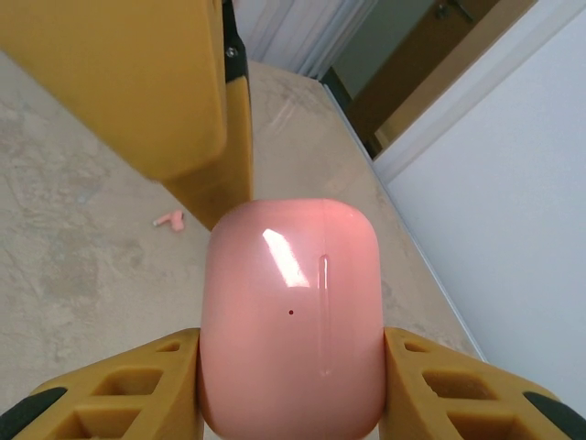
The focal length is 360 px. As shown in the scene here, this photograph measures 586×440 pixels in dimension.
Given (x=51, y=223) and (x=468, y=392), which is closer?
(x=468, y=392)

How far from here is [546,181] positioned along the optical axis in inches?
21.75

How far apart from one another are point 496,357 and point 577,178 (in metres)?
0.317

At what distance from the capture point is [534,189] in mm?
565

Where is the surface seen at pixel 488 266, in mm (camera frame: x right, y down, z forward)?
(343, 84, 621)

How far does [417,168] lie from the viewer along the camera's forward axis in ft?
2.402

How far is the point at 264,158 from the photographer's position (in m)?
0.536

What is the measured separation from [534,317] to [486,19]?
19.94 inches

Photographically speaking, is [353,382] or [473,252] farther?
[473,252]

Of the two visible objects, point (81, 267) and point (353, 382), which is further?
point (81, 267)

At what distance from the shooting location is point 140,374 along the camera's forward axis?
0.072m

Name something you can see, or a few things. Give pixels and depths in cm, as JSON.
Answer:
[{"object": "charging case", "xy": [291, 316], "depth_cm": 8.0}]

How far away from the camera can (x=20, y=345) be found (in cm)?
25.9

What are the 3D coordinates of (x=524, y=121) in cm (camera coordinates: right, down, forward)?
(37.6, -15.5, 57.6)

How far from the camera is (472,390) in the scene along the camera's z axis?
2.76 inches

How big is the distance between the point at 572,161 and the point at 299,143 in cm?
41.1

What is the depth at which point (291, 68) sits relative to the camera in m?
0.823

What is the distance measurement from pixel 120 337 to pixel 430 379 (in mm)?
290
